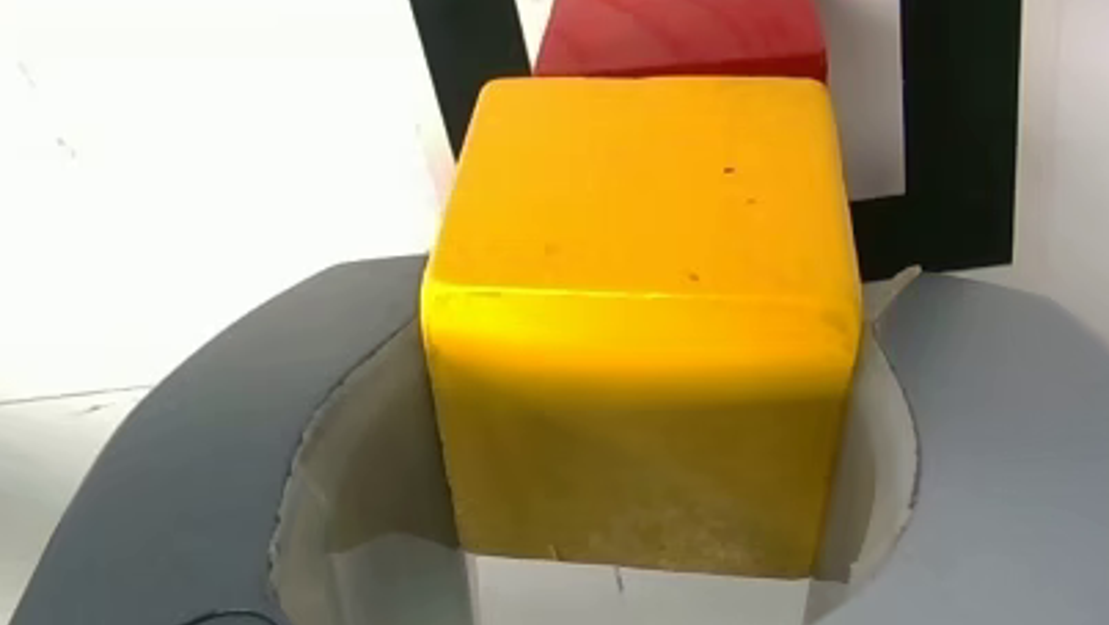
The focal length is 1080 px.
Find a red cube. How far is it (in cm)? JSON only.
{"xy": [678, 20], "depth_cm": 16.0}
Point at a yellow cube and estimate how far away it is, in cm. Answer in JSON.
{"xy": [645, 315], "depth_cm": 9.6}
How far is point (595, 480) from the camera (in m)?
0.108
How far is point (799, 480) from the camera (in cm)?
10.3
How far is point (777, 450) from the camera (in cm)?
10.0
